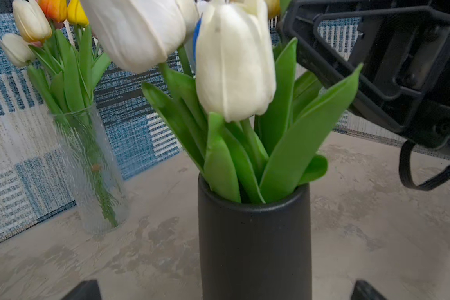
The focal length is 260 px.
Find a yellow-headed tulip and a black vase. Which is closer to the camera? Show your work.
Yellow-headed tulip: pixel (53, 2), depth ≈ 35.1 cm
Black vase: pixel (256, 264), depth ≈ 15.4 cm
Depths: 15.4 < 35.1
Closer: black vase
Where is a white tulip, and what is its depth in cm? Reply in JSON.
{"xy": [131, 8], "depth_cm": 9.4}
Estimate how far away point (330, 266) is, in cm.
35.5
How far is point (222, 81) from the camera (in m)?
0.098
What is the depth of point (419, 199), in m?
0.451
